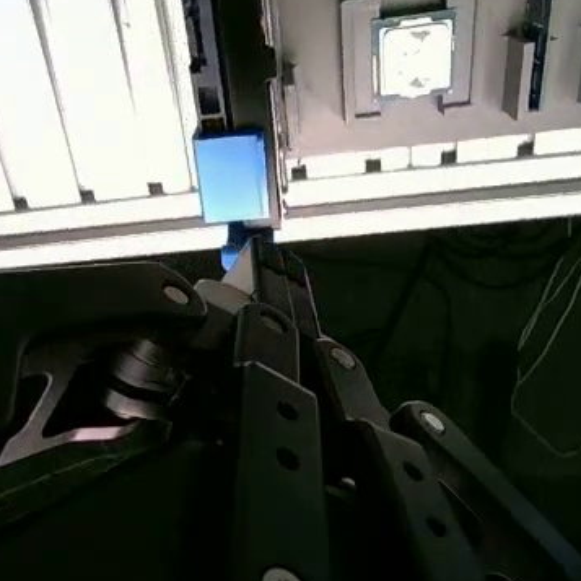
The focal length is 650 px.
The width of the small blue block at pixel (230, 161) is 2.0 centimeters.
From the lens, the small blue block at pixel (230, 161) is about 18.8 centimeters away.
